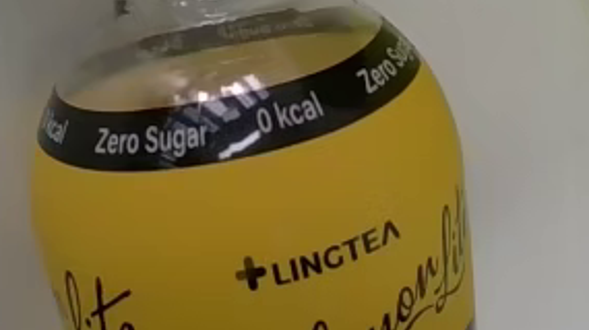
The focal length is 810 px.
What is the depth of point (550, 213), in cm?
23.0
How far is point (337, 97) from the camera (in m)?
0.096
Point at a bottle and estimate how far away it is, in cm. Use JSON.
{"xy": [255, 246], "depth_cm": 9.2}
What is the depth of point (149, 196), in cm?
9.4
